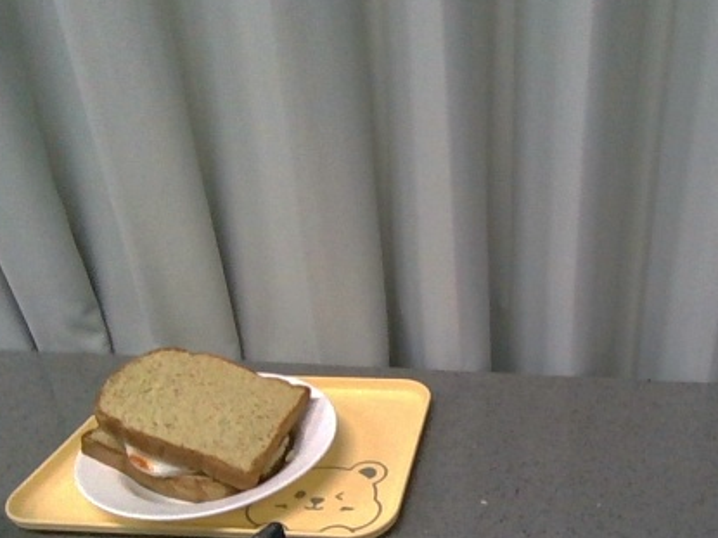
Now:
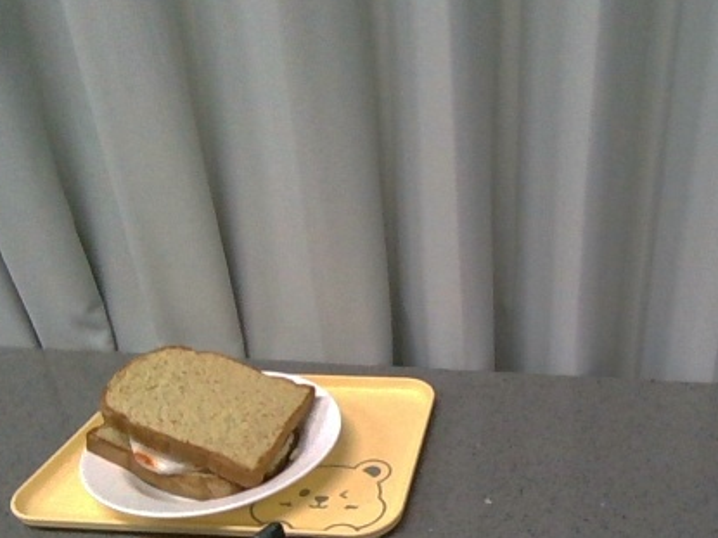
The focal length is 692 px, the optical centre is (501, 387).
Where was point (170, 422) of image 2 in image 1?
[164, 426]
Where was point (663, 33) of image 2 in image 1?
[657, 33]
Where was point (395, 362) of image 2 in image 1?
[391, 363]
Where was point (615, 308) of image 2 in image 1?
[611, 309]
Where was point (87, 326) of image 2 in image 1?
[83, 328]
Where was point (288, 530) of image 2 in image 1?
[285, 531]
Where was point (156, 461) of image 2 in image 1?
[151, 463]
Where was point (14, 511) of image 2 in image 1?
[9, 514]
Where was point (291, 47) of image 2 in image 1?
[285, 49]
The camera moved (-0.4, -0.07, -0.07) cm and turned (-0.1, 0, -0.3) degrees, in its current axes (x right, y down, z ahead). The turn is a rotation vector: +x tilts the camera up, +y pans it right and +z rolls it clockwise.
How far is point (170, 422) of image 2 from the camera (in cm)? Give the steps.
Match in image 1: (164, 426)
Lens distortion: small
Without the rotation = (164, 426) rotated by (0.1, 0, 0.3) degrees = (164, 423)
Disparity in x = 164 - 170 = -6 px, too small to triangulate
Depth ≈ 50.5 cm
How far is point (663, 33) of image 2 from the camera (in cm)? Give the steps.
Match in image 1: (657, 33)
Lens distortion: small
Without the rotation = (657, 33) rotated by (0.1, 0, 0.3) degrees = (659, 32)
Disparity in x = 659 - 663 = -4 px, too small to triangulate
Depth ≈ 58.9 cm
